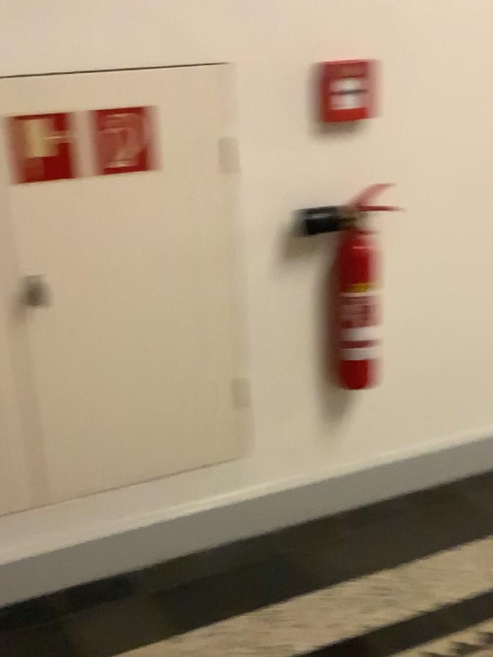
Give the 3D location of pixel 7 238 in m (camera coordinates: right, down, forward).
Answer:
(-0.51, -0.19, 2.28)

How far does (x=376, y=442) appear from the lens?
9.16 feet

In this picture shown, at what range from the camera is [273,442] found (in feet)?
8.77

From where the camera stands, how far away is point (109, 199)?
91.9 inches

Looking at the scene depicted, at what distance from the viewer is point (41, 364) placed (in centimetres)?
239

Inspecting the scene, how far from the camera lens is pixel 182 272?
245cm

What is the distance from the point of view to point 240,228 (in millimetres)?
2464

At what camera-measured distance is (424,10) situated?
246 cm

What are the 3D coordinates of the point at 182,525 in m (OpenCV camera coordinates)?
(-0.16, 0.50, 2.63)

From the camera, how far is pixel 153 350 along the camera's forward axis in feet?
8.13

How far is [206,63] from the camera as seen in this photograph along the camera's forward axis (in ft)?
7.62

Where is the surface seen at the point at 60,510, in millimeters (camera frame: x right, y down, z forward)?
(-448, 440, 2515)

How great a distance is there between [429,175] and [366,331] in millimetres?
421
